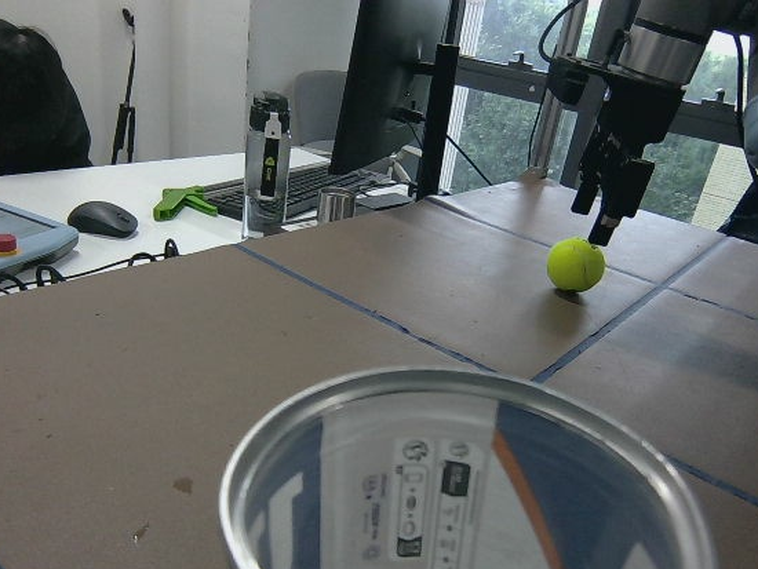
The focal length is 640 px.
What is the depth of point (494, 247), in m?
0.900
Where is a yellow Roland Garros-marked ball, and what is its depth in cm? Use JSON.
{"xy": [575, 267], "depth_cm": 74.8}
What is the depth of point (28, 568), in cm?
32.7
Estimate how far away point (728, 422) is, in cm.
55.9
